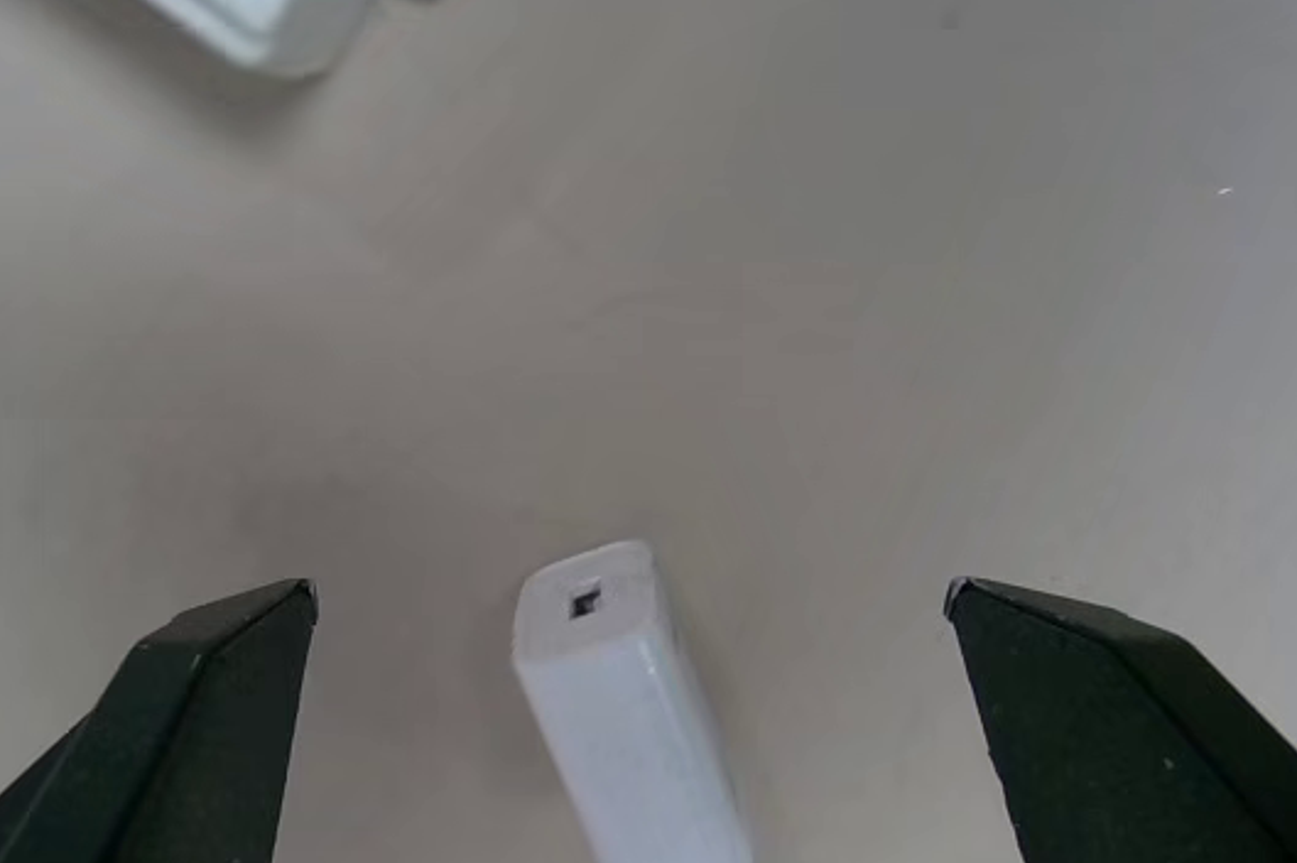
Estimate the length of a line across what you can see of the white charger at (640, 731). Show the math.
Actual size ≈ 2.3 cm
Edges: (556, 762), (708, 706)
Size in the image = √((708 - 556)² + (762 - 706)²) = 162 px
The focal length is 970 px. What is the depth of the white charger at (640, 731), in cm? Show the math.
Depth = focal length · actual size / size in the image = 970 · 2.3 / 162 = 13.8 cm
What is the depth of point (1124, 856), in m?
0.074
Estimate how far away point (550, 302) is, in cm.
14.0
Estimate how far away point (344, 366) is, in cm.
14.3
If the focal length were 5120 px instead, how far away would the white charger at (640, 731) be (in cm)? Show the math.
Depth = focal length · actual size / size in the image = 5120 · 2.3 / 162 = 72.7 cm
